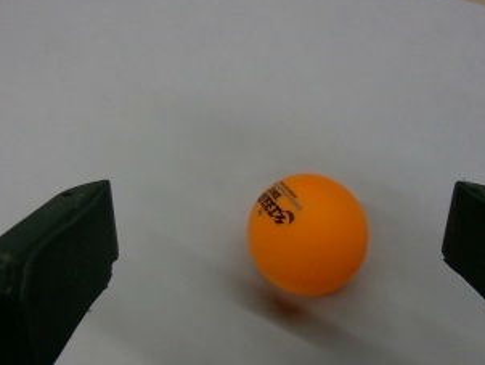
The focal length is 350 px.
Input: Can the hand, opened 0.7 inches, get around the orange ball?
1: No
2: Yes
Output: 1
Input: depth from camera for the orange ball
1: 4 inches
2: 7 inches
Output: 1
